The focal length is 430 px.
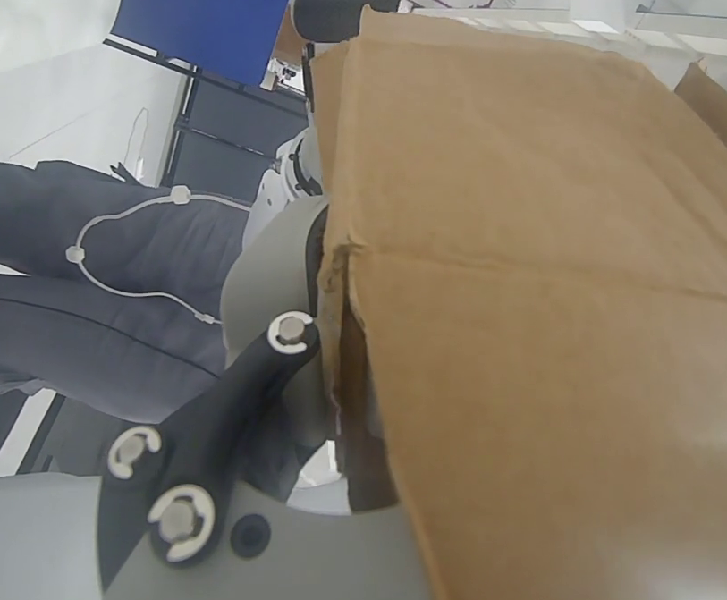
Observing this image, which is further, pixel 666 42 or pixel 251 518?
pixel 666 42

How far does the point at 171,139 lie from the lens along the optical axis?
13.393 feet

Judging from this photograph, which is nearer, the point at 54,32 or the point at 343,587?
the point at 343,587

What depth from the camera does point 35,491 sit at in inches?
14.80

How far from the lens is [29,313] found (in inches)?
26.05

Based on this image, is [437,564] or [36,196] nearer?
[437,564]

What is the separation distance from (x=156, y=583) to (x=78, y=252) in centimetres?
81.6

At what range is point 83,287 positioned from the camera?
0.71 m

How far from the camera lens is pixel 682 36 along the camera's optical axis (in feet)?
14.89

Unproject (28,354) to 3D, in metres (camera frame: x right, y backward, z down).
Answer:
(-0.537, -0.667, 0.090)

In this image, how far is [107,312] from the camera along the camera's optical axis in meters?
0.70

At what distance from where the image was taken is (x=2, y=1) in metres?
0.25

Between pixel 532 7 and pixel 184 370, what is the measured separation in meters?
7.61

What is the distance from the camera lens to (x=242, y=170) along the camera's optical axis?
4130 millimetres

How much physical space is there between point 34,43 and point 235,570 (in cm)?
43.8

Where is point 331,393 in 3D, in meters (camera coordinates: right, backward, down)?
(-0.006, -0.087, 0.018)

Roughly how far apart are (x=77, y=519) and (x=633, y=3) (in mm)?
7153

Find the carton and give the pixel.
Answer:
(579, 304)
